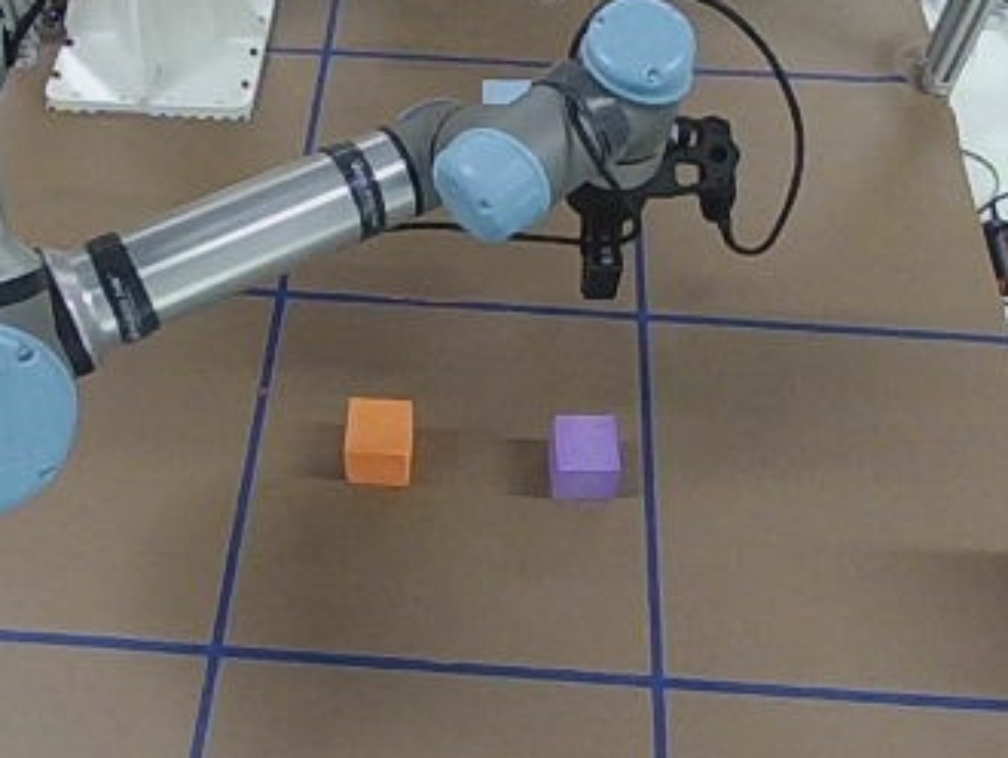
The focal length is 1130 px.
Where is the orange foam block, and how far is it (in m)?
(380, 432), 1.076 m
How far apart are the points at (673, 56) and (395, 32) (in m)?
0.82
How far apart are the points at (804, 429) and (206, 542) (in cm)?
61.0
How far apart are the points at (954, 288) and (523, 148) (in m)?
0.73
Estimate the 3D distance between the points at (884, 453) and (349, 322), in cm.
56.8
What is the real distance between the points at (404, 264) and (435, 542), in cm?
34.1
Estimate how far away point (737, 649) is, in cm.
102.1
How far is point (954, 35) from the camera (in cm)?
135.8
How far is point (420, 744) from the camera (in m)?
0.97
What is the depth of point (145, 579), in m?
1.06
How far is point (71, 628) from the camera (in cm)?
103.2
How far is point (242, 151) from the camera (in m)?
1.37
